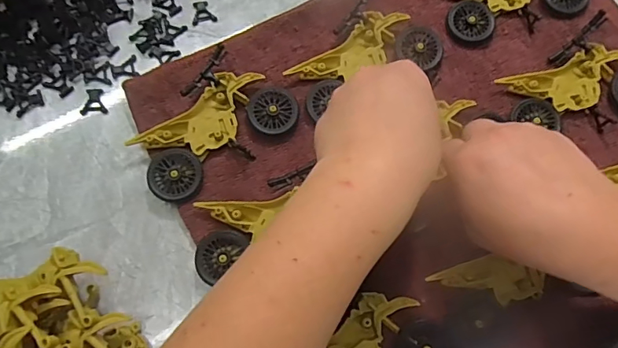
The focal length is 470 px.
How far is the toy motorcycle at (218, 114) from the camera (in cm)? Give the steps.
Edges: (263, 76), (153, 194)
Real size: about 11.8 cm
Size in the image = sqrt((263 - 153)^2 + (194 - 76)^2) = 161 px
Depth = focal length * real size / size in the image = 470 * 11.8 / 161 = 34.4 cm
